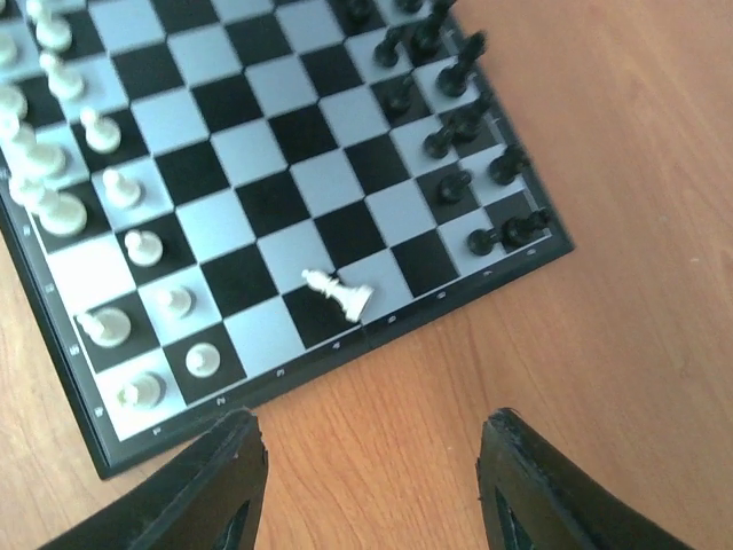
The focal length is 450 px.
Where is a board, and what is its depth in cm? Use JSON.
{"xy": [276, 169], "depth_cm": 24.6}
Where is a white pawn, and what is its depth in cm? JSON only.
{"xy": [103, 134], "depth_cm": 22.4}
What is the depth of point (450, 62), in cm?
27.9
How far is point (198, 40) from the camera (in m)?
0.251
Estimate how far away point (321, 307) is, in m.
0.237
